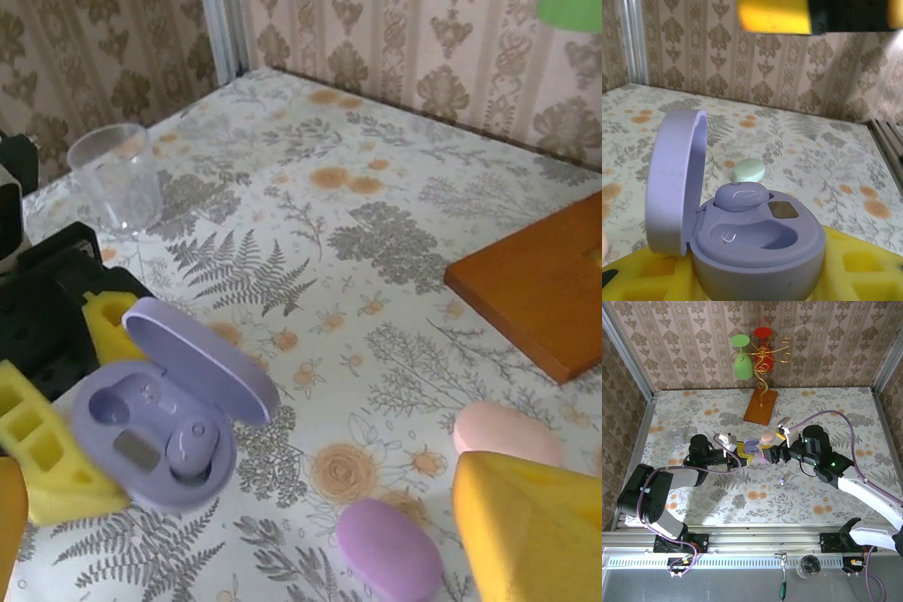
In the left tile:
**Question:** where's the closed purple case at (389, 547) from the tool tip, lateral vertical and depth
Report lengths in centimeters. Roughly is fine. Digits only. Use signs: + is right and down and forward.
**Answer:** (8, 17, 12)

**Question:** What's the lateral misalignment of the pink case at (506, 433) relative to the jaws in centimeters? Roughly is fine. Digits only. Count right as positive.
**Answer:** 16

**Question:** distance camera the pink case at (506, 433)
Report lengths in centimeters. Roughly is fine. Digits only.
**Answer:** 31

